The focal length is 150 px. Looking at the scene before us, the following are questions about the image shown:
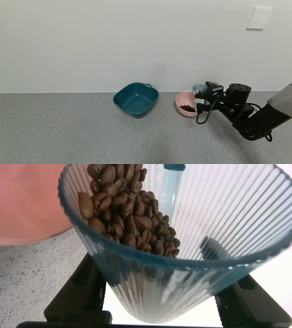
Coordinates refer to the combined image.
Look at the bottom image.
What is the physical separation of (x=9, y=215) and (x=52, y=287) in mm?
180

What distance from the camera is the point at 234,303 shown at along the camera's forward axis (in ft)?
0.251

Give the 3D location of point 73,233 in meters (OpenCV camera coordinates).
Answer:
(-0.114, -0.023, 0.237)

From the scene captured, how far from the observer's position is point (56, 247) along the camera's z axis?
20.4 cm

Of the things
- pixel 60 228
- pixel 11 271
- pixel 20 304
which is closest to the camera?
pixel 60 228

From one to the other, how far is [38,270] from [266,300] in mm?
223

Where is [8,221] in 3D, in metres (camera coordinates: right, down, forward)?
(-0.068, -0.013, 0.073)

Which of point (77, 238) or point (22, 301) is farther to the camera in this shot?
point (77, 238)

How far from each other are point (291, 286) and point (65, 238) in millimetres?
490

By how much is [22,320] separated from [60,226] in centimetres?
17.7

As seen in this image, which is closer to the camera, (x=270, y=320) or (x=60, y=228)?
(x=270, y=320)

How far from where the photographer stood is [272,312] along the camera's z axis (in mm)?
67

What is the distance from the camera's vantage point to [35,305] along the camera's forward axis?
199mm

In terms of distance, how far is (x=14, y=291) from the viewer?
0.157 metres

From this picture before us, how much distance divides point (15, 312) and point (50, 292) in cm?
5.4

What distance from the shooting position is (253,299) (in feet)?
0.234

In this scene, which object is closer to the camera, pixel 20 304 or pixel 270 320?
pixel 270 320

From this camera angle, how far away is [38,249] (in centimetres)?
17.2

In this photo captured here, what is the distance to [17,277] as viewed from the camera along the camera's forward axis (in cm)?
15.6

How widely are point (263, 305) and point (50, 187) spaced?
14.6 centimetres

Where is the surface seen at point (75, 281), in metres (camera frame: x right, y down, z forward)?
(-0.037, 0.018, 0.078)

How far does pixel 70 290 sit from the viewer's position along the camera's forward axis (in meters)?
0.073

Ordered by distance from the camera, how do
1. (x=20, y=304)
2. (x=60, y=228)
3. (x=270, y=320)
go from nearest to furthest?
1. (x=270, y=320)
2. (x=60, y=228)
3. (x=20, y=304)
